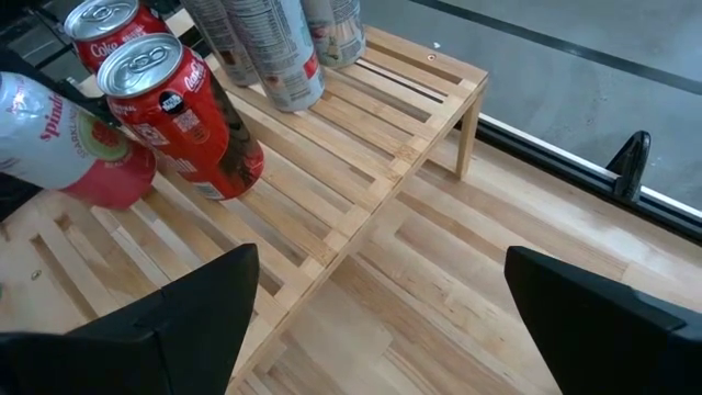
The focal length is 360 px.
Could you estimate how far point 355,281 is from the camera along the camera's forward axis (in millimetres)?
427

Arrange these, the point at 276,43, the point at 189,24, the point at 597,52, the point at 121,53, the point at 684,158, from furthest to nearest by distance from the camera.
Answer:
the point at 597,52, the point at 684,158, the point at 189,24, the point at 276,43, the point at 121,53

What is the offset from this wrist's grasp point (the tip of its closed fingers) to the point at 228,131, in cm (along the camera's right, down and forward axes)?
(-10.2, -6.5, 14.2)

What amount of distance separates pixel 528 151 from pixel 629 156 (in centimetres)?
10.8

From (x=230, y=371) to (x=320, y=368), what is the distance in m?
0.333

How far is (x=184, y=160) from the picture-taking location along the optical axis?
0.246 metres

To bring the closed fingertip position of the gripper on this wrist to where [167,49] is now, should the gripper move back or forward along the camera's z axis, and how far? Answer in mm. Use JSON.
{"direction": "forward", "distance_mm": 105}

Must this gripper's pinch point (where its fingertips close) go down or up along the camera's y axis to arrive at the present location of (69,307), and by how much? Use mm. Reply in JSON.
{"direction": "down", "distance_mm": 70}

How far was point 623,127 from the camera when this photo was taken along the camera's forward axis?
1.451m

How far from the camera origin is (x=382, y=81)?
0.341 metres

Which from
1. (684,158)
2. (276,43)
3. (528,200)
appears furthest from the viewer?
(684,158)

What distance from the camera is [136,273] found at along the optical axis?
0.932 feet

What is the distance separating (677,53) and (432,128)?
78.36 inches

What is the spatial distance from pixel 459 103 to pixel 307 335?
297 millimetres

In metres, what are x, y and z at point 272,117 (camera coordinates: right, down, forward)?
(-0.083, -0.076, 0.345)

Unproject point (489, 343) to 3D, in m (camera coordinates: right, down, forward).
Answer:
(0.139, 0.155, 0.371)

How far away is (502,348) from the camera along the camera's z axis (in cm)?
36.8

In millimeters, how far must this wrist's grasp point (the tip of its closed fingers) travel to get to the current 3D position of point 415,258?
331

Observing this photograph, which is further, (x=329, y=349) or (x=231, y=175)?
(x=329, y=349)

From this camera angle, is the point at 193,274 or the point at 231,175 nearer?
the point at 193,274

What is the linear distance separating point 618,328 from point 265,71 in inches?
11.56

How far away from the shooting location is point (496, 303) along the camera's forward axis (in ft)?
1.280

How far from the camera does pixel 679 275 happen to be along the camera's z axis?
14.72 inches

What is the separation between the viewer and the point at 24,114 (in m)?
0.222

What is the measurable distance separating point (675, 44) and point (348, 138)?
2078 millimetres

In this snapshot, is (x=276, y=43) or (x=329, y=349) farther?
(x=329, y=349)

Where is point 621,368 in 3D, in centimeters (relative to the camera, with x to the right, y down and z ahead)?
(5.0, 3.3, 6.7)
